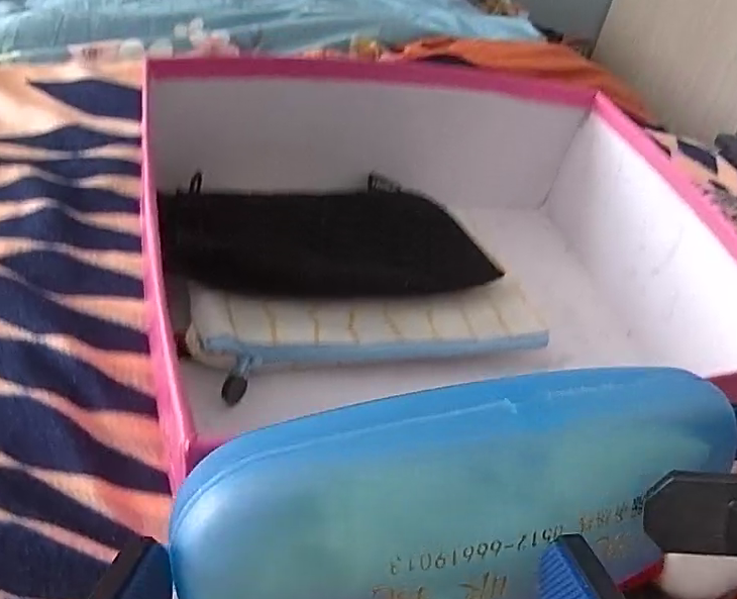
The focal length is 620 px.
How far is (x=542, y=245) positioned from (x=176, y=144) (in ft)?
0.828

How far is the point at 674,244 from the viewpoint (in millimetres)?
343

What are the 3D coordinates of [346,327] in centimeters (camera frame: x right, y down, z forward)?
(-1.1, 1.4, 30.3)

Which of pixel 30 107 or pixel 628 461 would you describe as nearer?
pixel 628 461

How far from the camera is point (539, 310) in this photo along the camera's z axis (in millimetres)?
373

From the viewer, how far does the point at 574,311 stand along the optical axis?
382 mm

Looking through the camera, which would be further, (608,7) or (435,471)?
(608,7)

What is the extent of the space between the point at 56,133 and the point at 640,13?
7.875 ft

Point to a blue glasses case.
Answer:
[444, 509]

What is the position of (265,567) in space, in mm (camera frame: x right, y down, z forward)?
(-19, 48, 104)

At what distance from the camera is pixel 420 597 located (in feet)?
0.354

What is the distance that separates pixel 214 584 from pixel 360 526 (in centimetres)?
3.0

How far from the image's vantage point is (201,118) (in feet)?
1.082

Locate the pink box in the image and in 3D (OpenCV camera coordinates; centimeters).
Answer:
(661, 235), at (17.9, -4.3, 35.2)

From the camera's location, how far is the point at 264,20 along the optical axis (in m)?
0.891

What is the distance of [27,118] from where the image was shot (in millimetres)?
437

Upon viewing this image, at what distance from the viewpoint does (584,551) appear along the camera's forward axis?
0.333ft

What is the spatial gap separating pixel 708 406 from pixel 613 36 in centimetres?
262.5

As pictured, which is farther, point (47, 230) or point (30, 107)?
point (30, 107)
